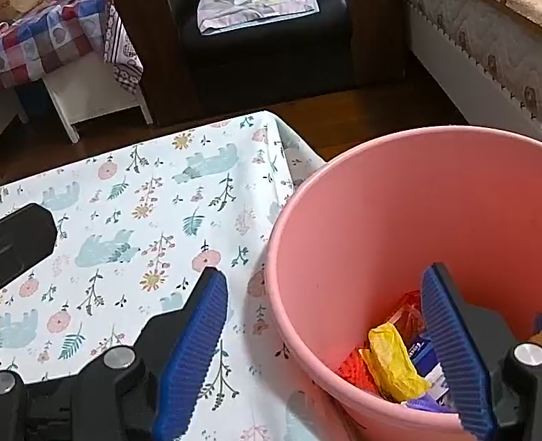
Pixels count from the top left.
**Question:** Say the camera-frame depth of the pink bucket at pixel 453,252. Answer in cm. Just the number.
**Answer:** 35.3

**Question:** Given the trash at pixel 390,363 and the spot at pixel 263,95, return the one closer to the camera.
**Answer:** trash at pixel 390,363

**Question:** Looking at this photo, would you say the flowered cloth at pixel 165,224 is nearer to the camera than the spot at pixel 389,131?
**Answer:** yes

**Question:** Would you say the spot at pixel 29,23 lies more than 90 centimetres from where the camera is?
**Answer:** yes

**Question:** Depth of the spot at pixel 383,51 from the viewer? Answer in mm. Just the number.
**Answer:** 1279

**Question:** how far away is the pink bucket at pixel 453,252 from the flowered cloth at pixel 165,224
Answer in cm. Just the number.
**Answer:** 24.9

